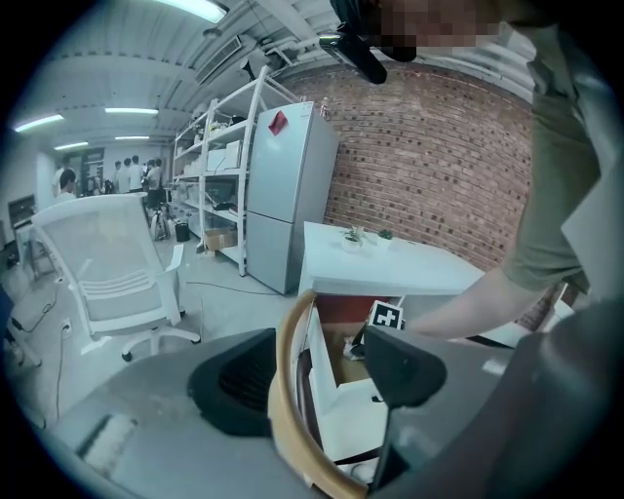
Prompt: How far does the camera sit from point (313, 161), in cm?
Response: 93.2cm

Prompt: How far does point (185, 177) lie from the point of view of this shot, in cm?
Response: 171.4cm

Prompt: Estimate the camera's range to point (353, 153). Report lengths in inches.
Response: 45.7in

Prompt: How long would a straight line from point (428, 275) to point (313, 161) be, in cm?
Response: 96.4cm

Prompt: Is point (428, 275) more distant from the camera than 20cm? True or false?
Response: True

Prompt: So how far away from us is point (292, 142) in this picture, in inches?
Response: 32.2in

